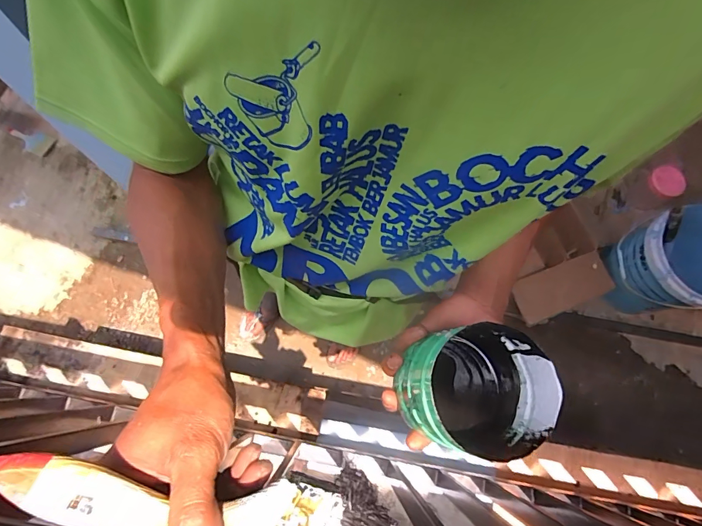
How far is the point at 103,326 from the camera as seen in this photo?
1430 millimetres

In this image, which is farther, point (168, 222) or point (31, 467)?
point (168, 222)

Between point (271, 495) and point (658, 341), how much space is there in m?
1.734

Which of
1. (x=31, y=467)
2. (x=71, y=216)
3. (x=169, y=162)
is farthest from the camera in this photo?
(x=71, y=216)

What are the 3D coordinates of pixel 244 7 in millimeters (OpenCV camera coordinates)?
(-55, -132, 206)

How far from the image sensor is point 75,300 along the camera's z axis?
146.4 cm

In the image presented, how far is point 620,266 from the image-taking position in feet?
4.444

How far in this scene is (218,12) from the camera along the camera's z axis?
0.691ft

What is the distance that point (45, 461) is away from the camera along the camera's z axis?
7.32 inches

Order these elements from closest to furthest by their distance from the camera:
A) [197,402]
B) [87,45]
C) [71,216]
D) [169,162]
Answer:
1. [197,402]
2. [87,45]
3. [169,162]
4. [71,216]

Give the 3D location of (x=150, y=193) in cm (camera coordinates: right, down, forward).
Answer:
(-18.8, -6.6, 37.3)

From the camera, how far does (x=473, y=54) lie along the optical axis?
20.0 centimetres

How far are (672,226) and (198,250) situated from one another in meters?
1.388

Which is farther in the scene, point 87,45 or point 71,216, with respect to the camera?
point 71,216

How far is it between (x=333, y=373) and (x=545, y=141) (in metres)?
1.251

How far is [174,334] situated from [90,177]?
1.641m

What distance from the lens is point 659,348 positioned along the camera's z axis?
1.463 m

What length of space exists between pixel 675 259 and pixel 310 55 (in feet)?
4.538

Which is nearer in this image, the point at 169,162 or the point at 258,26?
the point at 258,26

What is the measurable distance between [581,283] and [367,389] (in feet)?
2.812

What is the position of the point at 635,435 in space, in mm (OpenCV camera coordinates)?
(1000, 607, 1393)

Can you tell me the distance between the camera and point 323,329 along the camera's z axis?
589mm

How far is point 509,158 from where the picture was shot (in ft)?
0.816
